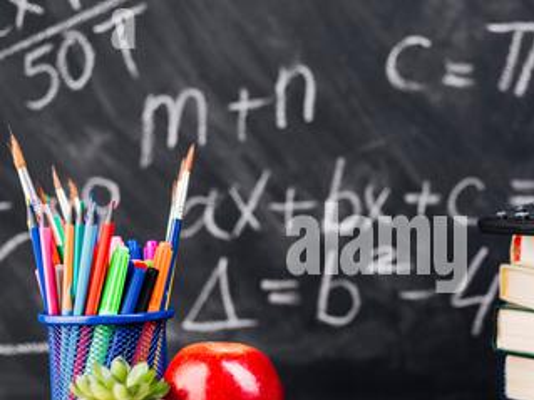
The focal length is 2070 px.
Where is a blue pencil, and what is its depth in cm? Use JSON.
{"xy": [86, 260], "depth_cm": 136.7}
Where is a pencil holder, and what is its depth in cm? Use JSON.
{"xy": [91, 350], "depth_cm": 137.5}
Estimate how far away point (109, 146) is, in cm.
156.9
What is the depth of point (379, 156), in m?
1.586
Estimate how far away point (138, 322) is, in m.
1.378
